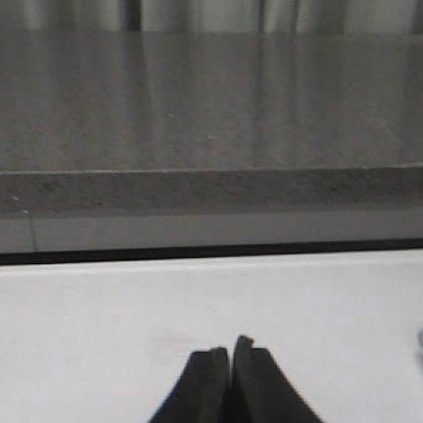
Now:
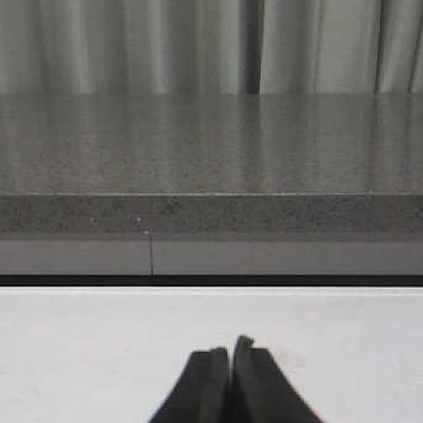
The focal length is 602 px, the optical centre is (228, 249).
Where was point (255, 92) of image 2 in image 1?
[136, 29]
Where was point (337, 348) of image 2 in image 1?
[222, 326]
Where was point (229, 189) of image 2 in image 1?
[111, 166]
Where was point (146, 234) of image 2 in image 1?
[25, 213]
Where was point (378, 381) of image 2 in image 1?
hidden
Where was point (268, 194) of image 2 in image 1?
[152, 171]
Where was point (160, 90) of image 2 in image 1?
[32, 23]
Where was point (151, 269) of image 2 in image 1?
[34, 247]
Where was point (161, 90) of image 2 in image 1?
[33, 23]
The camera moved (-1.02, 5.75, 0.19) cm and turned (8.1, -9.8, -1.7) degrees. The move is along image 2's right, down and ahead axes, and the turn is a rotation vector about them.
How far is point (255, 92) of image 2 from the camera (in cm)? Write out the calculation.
In image 1: (136, 29)
Lens distortion: small
Without the rotation = (136, 29) rotated by (-8.1, 9.8, 1.7) degrees = (246, 122)
Shift in y = 122 - 92 = 30 px
Pixels from centre = 122 - 249 = -127 px
Depth = (focal length * move down - pixels from centre * move ahead) / shift = (602 * 5.75 - (-127) * 0.19) / 30 = (3461.5 - (-24.13)) / 30 = 3485.63 / 30 = 116.2 cm
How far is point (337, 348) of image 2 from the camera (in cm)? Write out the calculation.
In image 1: (222, 326)
Lens distortion: small
Without the rotation = (222, 326) rotated by (-8.1, 9.8, 1.7) degrees = (324, 418)
Shift in y = 418 - 348 = 70 px
Pixels from centre = 418 - 249 = 169 px
Depth = (focal length * move down - pixels from centre * move ahead) / shift = (602 * 5.75 - 169 * 0.19) / 70 = (3461.5 - 32.11) / 70 = 3429.39 / 70 = 49.0 cm
